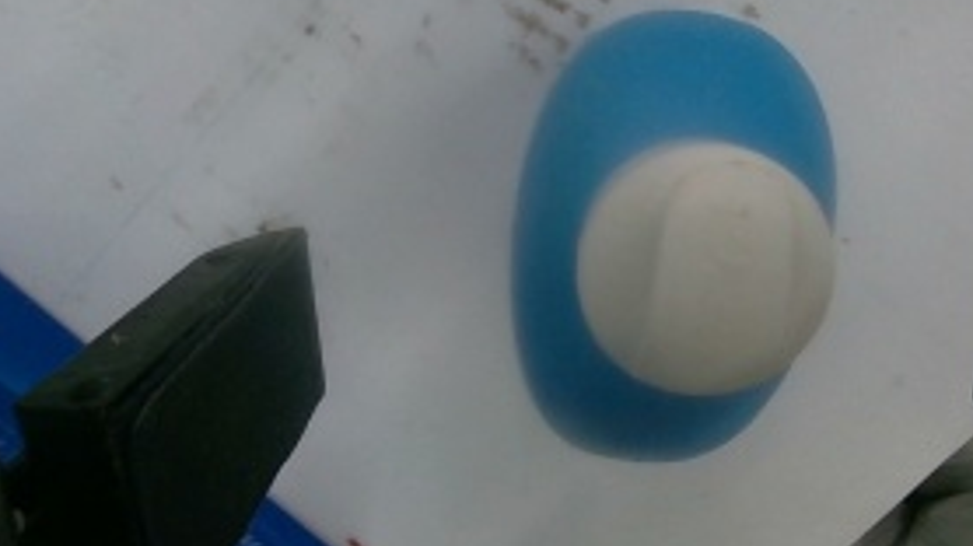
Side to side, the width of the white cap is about 30 mm.
